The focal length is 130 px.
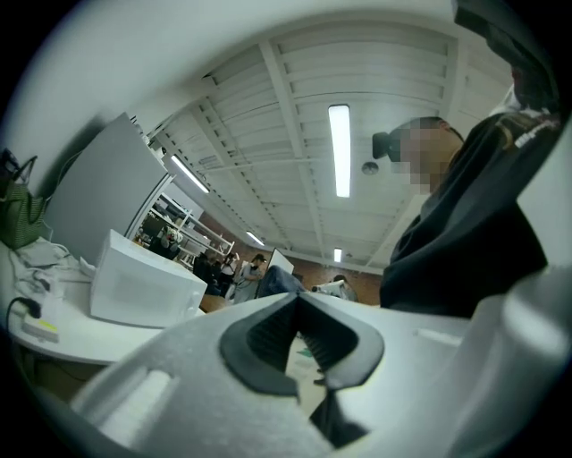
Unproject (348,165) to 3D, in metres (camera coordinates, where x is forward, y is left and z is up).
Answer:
(1.334, -0.624, 0.660)

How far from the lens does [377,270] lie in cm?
421.2

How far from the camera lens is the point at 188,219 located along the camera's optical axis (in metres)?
3.068

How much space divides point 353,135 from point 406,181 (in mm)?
1024

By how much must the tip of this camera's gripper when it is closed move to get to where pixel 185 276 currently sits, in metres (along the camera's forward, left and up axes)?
(0.356, 0.452, -0.159)

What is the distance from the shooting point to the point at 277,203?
3221 mm

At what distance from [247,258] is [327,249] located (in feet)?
9.667

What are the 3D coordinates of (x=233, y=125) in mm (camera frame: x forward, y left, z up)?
(1665, 858, 1519)

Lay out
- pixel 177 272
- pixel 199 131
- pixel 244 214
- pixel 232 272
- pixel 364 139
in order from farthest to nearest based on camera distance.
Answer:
pixel 244 214, pixel 232 272, pixel 199 131, pixel 364 139, pixel 177 272

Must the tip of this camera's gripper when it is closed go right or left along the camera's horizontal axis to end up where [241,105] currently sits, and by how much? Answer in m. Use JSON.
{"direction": "left", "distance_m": 0.649}

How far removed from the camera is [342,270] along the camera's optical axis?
14.931 feet

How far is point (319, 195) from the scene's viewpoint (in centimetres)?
249.5

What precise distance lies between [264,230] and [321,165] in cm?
336.9

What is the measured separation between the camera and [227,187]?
3.237 metres

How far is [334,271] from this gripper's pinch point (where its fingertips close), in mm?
5005

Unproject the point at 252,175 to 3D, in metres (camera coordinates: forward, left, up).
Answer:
(2.596, 0.778, 1.035)

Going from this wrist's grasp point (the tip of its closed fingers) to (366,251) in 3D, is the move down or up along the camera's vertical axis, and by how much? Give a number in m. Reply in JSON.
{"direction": "down", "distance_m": 0.741}

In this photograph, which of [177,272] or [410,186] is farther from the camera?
[410,186]

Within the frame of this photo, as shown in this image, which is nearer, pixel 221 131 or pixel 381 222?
pixel 221 131

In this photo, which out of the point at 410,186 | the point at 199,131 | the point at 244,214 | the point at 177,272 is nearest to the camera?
the point at 177,272

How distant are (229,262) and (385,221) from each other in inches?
162.14

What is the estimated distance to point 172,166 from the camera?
8.300ft

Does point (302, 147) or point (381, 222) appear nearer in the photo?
point (302, 147)

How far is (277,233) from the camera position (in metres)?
4.551

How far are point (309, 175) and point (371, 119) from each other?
46.26 inches

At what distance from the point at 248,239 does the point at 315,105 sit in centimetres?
459.1

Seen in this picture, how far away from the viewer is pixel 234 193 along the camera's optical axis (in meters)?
3.402
